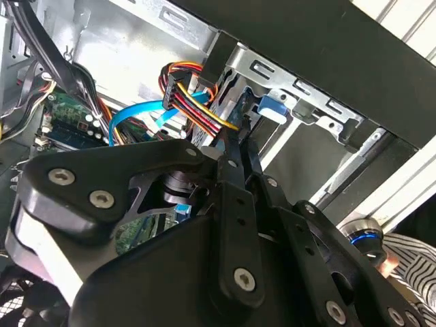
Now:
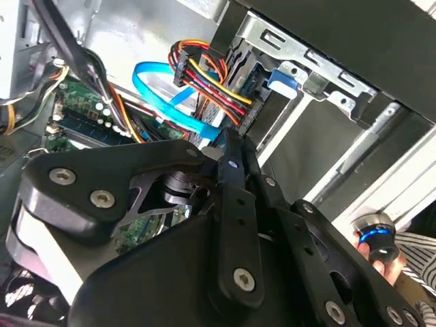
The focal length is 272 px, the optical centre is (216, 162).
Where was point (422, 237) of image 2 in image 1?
[406, 238]
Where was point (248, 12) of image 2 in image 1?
[237, 43]
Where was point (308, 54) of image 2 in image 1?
[297, 83]
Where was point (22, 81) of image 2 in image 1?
[10, 95]
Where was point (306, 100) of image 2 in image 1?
[295, 124]
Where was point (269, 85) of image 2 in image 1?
[259, 111]
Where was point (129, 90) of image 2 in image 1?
[119, 101]
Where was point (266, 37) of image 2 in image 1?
[255, 67]
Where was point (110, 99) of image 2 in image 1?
[100, 114]
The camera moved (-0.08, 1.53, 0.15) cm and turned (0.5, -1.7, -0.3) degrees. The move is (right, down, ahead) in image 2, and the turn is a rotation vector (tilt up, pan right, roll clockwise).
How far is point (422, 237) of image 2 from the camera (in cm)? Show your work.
Match in image 1: (406, 238)
Lens distortion: small
Without the rotation = (406, 238) rotated by (-0.5, 1.7, 0.3) degrees = (418, 243)
Shift in y = 243 - 237 = 6 px, too small to triangulate
Depth ≈ 66.8 cm
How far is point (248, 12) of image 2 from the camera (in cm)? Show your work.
Match in image 1: (237, 43)
Lens distortion: small
Without the rotation = (237, 43) rotated by (-0.5, 1.7, 0.3) degrees = (246, 46)
Shift in y = 46 - 12 = 34 px
Pixels from centre = 46 - 162 = -116 px
Depth = (focal length × move down - pixels from centre × move ahead) / shift = (272 × 1.53 - (-116) × 0.15) / 34 = (416.16 - (-17.4)) / 34 = 433.56 / 34 = 12.8 cm
